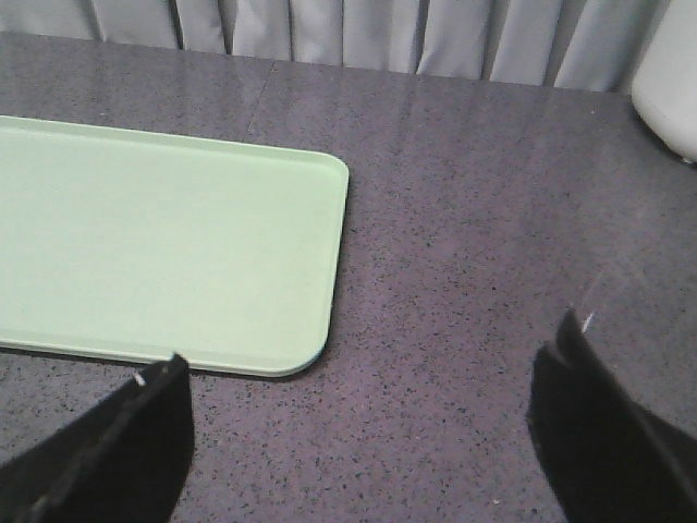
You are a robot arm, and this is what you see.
The arm's lateral step to align the jaws with the light-green tray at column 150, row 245 is 0.16 m left.
The depth at the light-green tray is 0.42 m.
